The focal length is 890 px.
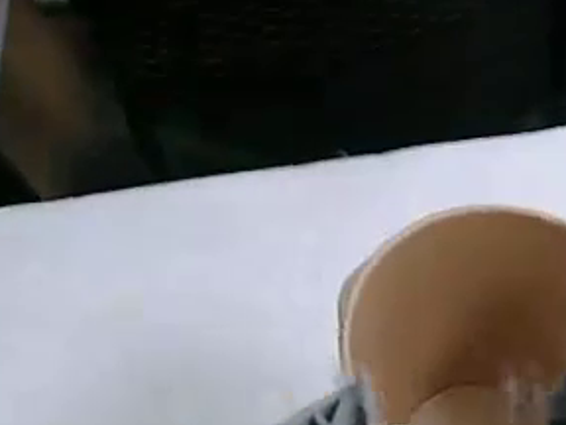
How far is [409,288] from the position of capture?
0.262 meters

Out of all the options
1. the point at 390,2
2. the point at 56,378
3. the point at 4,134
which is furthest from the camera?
the point at 4,134

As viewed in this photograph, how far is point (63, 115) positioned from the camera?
1.550 m

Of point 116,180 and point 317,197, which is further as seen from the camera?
point 116,180

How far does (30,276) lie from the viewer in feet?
1.548

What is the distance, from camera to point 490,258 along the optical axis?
0.846 feet

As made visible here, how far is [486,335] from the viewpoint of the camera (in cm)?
28.7

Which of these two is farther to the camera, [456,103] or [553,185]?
[456,103]

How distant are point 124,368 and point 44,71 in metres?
1.153

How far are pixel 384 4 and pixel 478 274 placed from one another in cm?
54.2

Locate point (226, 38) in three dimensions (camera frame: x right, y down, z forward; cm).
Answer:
(-4.8, -15.1, 79.6)

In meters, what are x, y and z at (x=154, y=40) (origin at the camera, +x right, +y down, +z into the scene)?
(-0.110, -0.149, 0.804)

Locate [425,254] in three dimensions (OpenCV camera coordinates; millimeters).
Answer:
(41, 12, 255)

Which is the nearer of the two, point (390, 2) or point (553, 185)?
point (553, 185)

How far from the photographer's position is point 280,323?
1.417ft

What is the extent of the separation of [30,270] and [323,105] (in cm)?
42.6

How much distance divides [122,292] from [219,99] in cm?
41.4

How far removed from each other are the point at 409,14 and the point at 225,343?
442mm

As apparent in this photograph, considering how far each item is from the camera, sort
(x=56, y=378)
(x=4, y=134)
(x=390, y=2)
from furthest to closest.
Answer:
(x=4, y=134) → (x=390, y=2) → (x=56, y=378)

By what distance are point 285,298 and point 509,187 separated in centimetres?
13.2

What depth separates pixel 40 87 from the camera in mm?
1481

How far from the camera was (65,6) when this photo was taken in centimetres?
83.7

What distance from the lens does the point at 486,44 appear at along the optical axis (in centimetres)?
80.6
